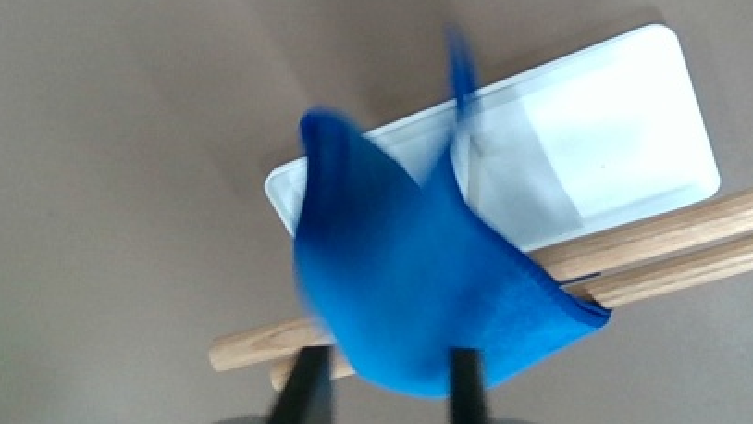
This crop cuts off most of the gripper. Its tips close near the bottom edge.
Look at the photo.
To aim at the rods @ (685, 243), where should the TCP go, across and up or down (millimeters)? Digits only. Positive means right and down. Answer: +107, -16
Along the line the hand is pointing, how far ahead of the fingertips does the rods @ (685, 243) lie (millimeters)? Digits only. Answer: 109
